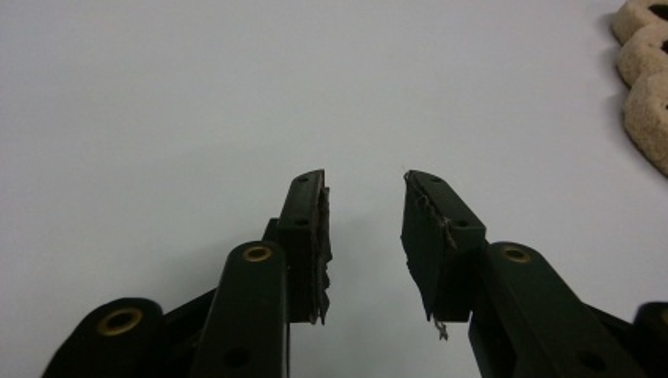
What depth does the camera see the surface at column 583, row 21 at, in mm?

about 367 mm

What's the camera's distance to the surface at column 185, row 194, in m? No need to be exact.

about 0.17 m

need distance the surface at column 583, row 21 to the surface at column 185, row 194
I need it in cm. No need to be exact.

about 44 cm

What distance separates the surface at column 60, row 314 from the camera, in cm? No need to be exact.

about 13 cm

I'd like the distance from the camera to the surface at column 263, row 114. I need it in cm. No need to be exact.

about 21 cm

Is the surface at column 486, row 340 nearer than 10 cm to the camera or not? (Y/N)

Y

